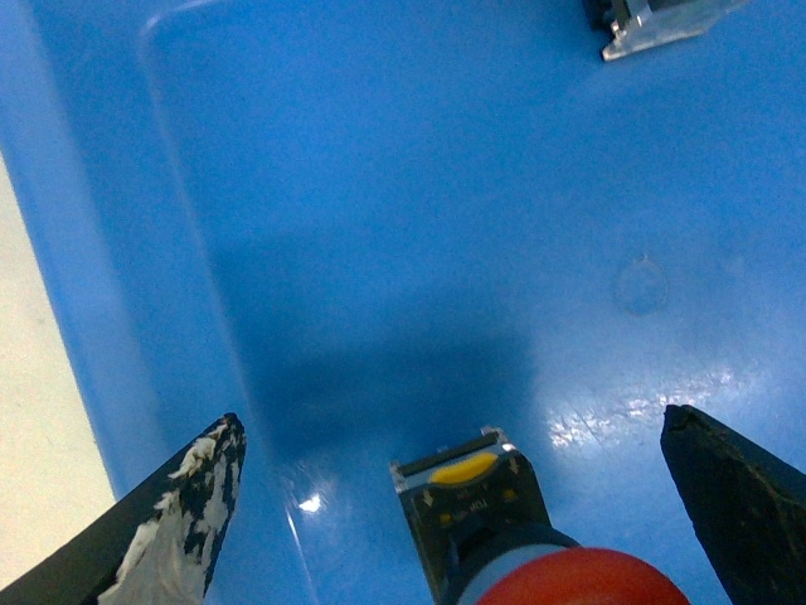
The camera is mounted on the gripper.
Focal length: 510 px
Is it true that the red button near column 574, row 576 is closer to the camera than the yellow button near column 469, row 469?
(a) no (b) yes
Answer: (b) yes
Which of the yellow button near column 469, row 469 or the red button near column 574, row 576 could the wrist camera touch with a shorter straight move?
(a) the red button (b) the yellow button
Answer: (a) the red button
